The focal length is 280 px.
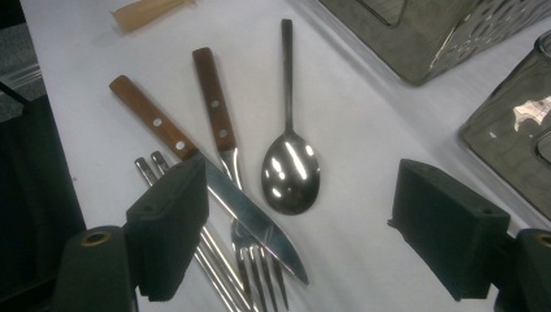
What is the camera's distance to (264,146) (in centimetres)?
20.0

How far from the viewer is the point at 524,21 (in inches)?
8.79

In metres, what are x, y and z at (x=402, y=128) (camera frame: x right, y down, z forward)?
(0.091, -0.020, 0.202)

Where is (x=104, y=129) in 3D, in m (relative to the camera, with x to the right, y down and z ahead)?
(-0.128, -0.020, 0.212)

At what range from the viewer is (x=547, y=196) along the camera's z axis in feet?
0.52

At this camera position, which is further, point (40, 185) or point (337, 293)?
point (40, 185)

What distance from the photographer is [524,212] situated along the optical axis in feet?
0.56

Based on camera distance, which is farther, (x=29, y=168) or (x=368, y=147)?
(x=29, y=168)

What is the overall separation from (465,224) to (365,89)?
0.17 meters

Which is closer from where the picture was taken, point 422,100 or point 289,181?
point 289,181

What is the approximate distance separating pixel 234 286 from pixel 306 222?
0.06 metres

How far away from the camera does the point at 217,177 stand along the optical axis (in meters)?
0.18

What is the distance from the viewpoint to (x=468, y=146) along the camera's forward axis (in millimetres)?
190

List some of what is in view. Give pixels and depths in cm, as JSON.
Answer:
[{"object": "spoon", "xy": [290, 172], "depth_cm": 18.0}, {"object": "wood-handled knife", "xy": [166, 131], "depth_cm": 19.6}, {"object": "wood-handled fork", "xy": [224, 139], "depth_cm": 19.2}]

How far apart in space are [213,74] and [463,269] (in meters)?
0.20

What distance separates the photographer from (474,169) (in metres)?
0.18

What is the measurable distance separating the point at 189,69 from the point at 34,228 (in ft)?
0.58

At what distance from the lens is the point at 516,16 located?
0.20 meters
